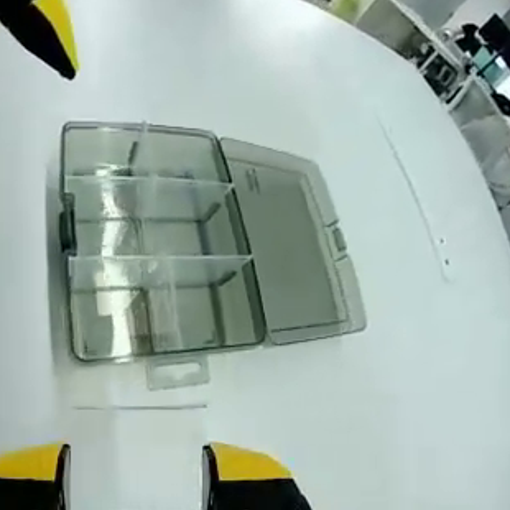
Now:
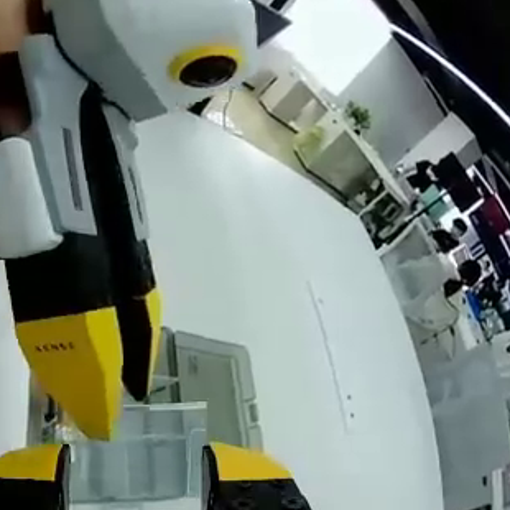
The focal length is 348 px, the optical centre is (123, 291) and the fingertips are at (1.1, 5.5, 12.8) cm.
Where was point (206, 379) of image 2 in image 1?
[272, 198]
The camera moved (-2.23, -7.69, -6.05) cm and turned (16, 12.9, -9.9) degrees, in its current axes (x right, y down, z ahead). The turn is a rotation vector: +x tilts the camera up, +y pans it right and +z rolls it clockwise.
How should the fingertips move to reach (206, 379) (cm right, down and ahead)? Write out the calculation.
Match in image 1: (272, 198)
Lens distortion: too large to triangulate
Depth by eye ≈ 35.9 cm
Right of the camera ≈ 9.0 cm
Down from the camera ≈ 9.5 cm
Offset = (right, down, depth) − fingertips = (9.0, 9.5, 35.9) − (1.1, 5.5, 12.8) = (7.9, 4.0, 23.1) cm
Between the fingers? no
